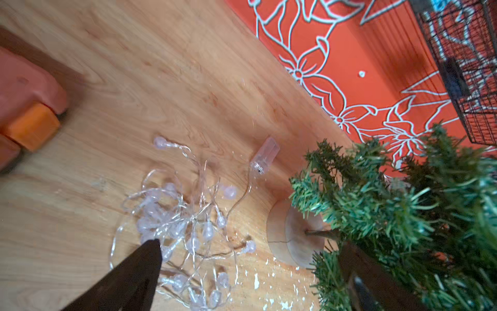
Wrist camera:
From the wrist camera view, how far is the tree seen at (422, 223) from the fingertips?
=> The fingertips are 150 mm from the tree seen at (422, 223).
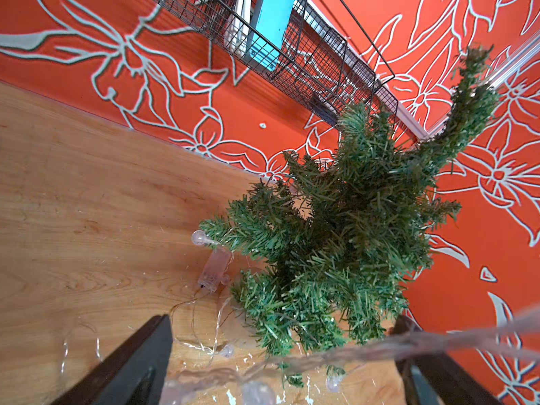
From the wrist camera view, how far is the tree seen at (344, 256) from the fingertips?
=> The fingertips are 150 mm from the tree seen at (344, 256).
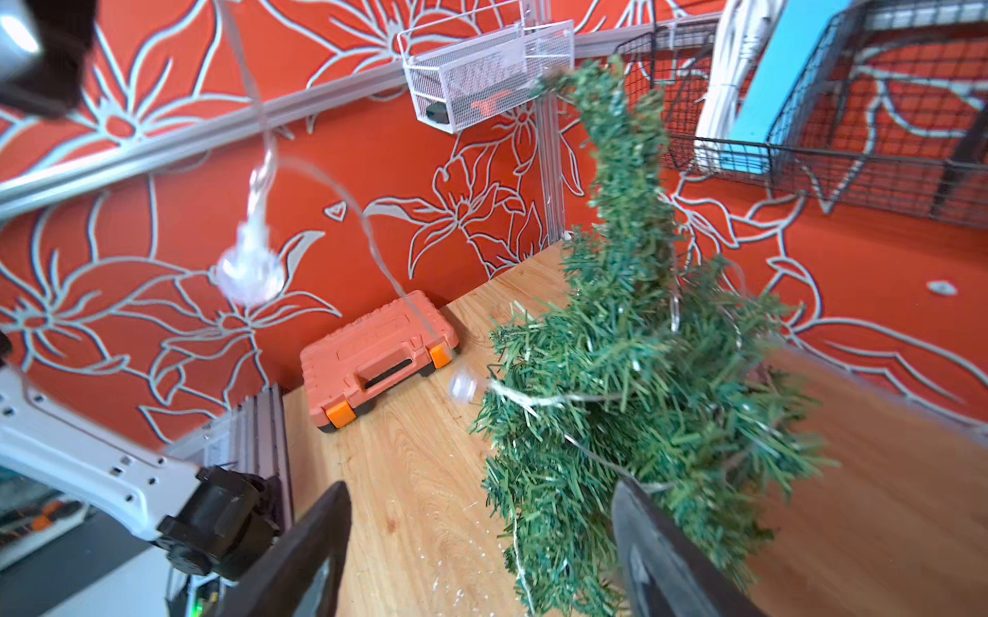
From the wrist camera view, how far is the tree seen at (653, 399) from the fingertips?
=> The fingertips are 113 mm from the tree seen at (653, 399).
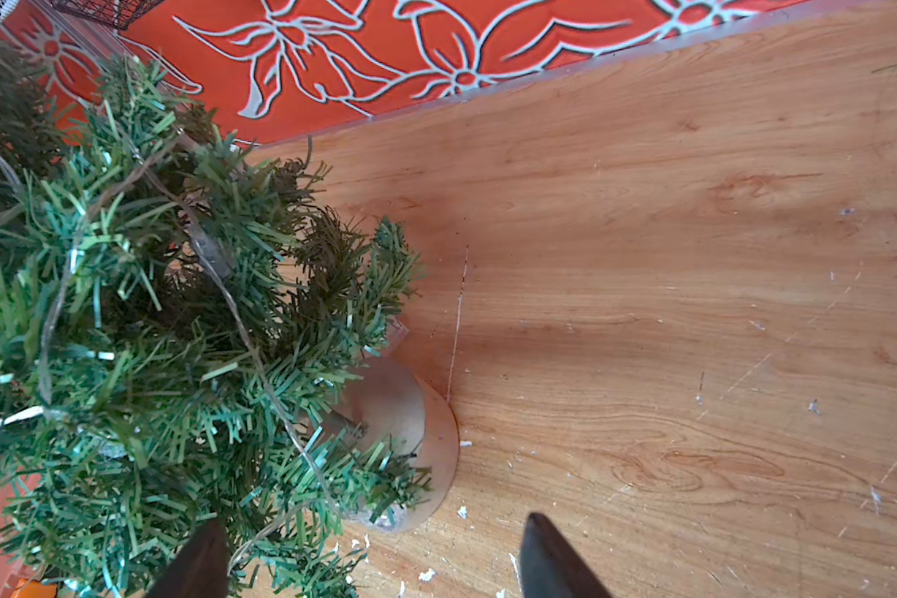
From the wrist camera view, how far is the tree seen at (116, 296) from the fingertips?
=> The fingertips are 126 mm from the tree seen at (116, 296).
